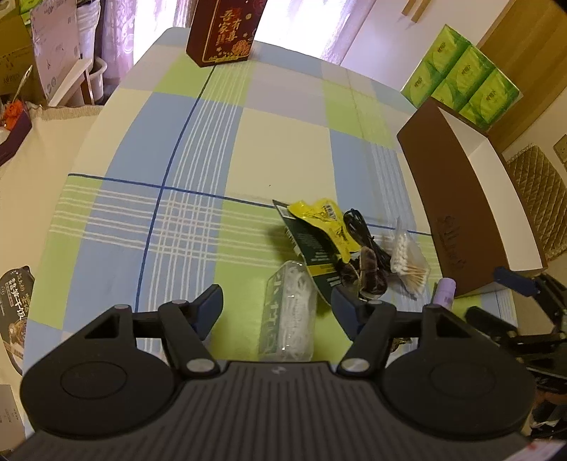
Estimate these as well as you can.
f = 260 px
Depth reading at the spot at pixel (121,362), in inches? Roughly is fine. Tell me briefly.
The distance between the lens and the spot at pixel (121,362) is 2 inches.
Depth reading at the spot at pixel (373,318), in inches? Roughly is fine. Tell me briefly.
The distance between the lens and the spot at pixel (373,318) is 3 inches.
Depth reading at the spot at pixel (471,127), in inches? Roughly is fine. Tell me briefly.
The distance between the lens and the spot at pixel (471,127) is 16 inches.
